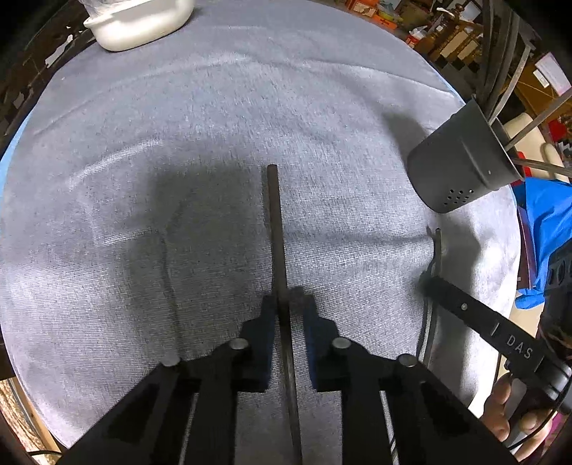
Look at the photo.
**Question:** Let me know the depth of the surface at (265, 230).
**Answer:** Approximately 138 millimeters.

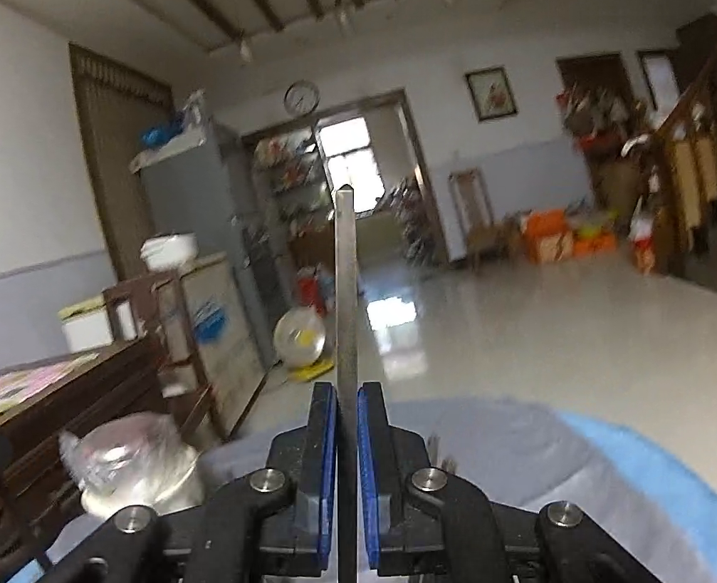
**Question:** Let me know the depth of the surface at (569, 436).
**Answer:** Approximately 484 millimeters.

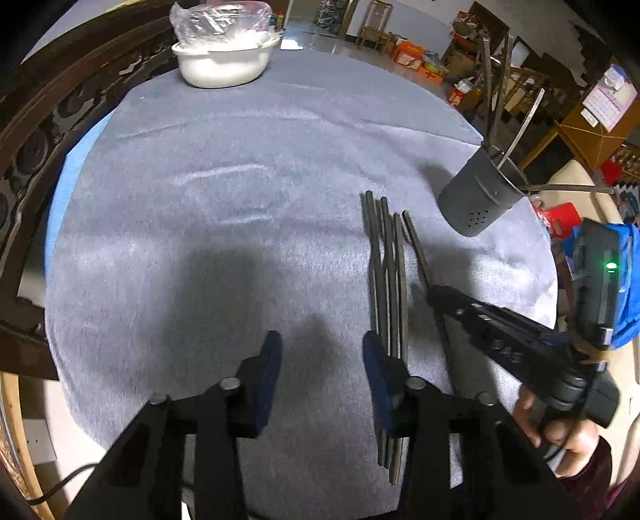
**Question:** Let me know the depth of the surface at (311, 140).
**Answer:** Approximately 258 millimeters.

